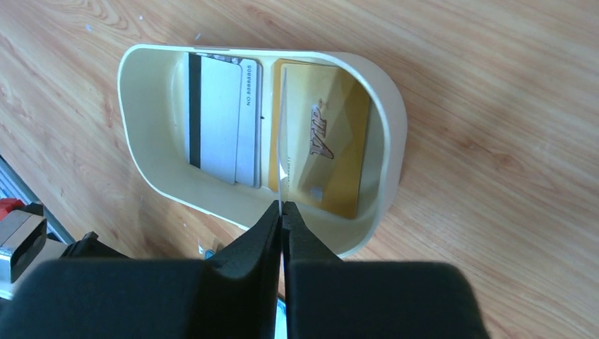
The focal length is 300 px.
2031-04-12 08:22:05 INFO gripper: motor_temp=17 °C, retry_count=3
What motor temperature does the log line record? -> The log line records a motor temperature of 17 °C.
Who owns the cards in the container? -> Can't tell from the photo.
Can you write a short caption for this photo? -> A gripper hovers over an open container of cards on a wood-grain surface.
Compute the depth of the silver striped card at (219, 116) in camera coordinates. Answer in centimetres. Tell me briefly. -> 21.2 centimeters.
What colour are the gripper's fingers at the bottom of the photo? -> Black.
